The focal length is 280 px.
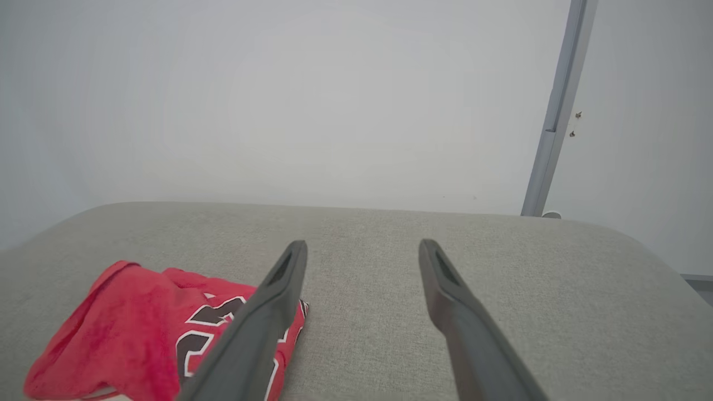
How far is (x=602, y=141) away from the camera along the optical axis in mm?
528

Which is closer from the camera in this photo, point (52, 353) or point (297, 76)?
point (52, 353)

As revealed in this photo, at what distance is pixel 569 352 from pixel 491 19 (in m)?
0.493

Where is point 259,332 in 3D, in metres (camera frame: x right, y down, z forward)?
(-0.025, 0.034, 0.070)

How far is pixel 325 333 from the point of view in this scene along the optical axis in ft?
0.843

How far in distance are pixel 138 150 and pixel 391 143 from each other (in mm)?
660

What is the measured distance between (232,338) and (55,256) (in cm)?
56.8

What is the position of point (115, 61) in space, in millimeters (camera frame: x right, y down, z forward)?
(-546, -313, 599)

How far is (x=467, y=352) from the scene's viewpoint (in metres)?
0.066

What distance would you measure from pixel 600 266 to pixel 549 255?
2.16 inches

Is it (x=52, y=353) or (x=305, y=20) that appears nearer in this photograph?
(x=52, y=353)

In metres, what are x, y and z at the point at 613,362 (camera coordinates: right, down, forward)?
(0.211, 0.135, 0.217)

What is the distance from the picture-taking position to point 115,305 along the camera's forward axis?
0.233 meters

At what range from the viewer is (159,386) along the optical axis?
19.4 centimetres

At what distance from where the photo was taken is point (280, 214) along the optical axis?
0.470 meters

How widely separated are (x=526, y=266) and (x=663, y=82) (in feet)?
1.528

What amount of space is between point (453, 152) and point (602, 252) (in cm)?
30.8

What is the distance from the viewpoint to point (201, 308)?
0.226 meters

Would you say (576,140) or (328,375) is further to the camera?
(576,140)

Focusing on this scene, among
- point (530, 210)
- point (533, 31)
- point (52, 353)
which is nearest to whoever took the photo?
point (52, 353)

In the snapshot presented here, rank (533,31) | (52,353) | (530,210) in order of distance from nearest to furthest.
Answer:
(52,353) → (533,31) → (530,210)

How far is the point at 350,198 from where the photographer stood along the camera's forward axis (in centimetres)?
67.4

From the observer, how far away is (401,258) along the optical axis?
1.127 ft
